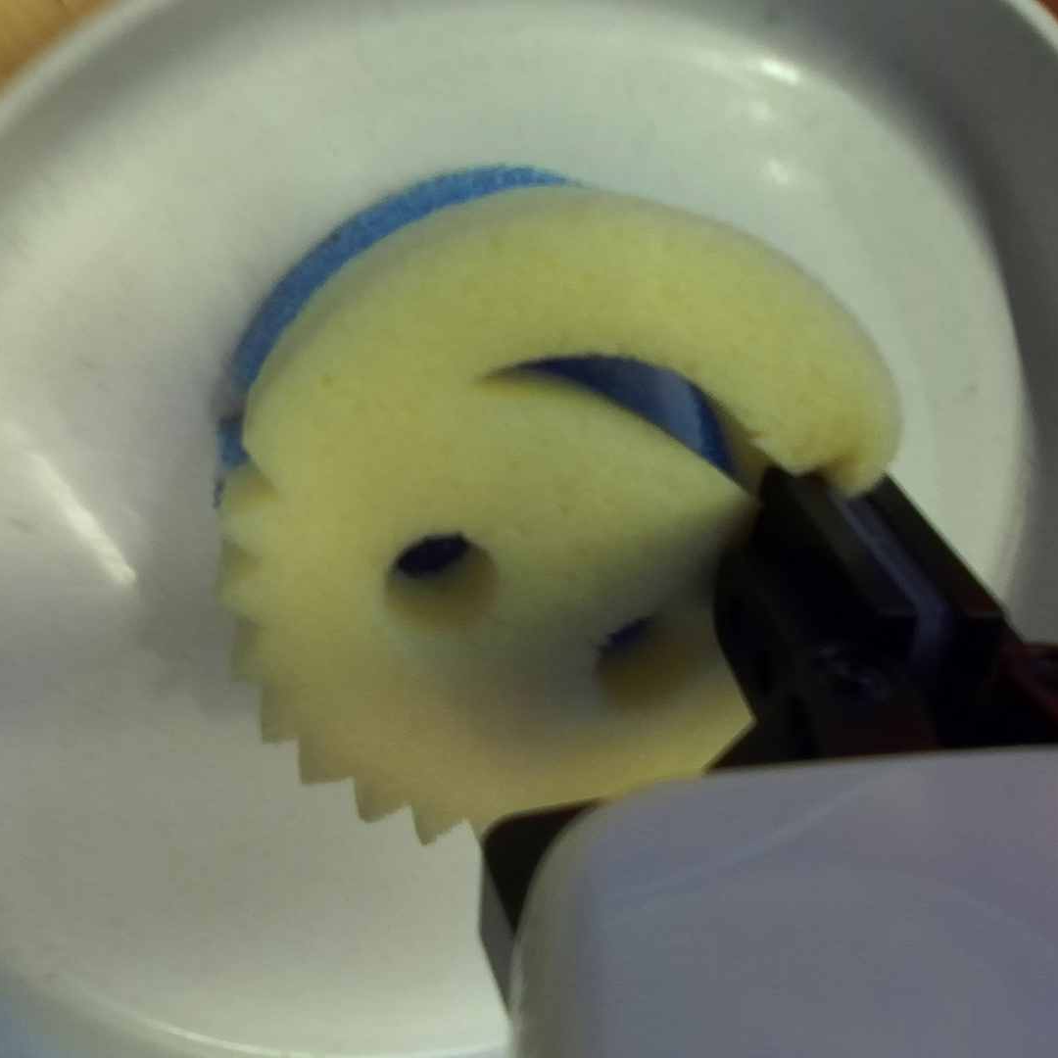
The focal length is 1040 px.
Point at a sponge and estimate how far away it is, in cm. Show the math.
Location: (478, 527)
Endpoints: (354, 788), (670, 208)
Size in the image = sqrt((670 - 354)^2 + (788 - 208)^2) = 660 px
Physical size: about 9.5 cm
Depth = focal length * physical size / size in the image = 1040 * 9.5 / 660 = 15.0 cm
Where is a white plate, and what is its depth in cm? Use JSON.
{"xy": [86, 890], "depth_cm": 19.6}
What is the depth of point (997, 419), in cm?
20.8
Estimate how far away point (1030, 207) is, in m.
0.18
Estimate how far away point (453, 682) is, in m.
0.16
